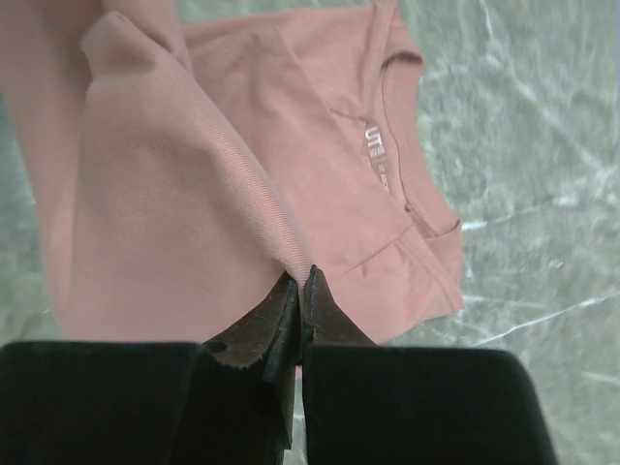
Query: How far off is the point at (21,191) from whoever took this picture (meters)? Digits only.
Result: 0.219
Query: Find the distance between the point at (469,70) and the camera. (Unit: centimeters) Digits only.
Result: 31.7
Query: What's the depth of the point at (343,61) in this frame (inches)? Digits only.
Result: 10.9
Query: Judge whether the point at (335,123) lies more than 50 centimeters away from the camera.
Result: No
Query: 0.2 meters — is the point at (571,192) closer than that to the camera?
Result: No
